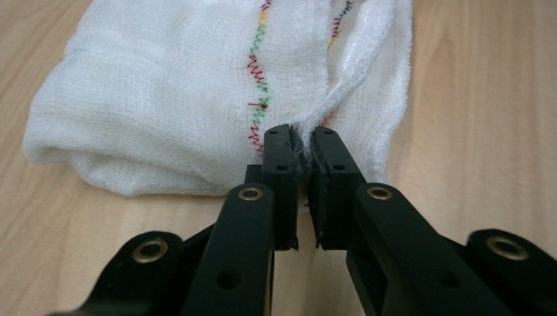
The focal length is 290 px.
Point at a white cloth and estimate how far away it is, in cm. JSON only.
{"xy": [183, 75], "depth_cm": 11.2}
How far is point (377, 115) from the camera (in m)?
0.106
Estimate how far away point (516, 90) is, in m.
0.125
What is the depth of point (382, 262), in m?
0.059
